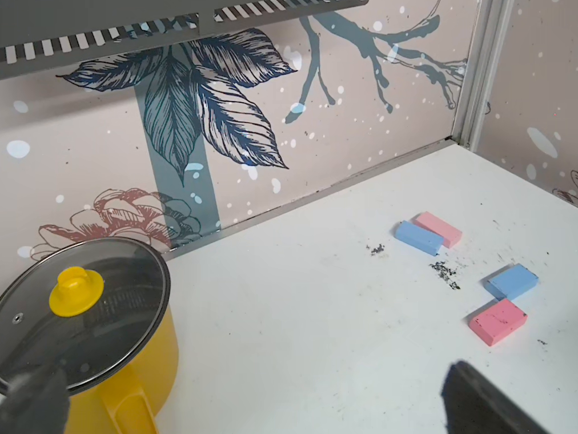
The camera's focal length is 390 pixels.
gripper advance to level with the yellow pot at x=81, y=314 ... 19.1 cm
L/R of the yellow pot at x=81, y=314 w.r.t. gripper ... left
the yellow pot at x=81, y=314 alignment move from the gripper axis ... left by 15.5 cm, down by 18.7 cm
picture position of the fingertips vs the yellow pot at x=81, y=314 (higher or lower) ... lower
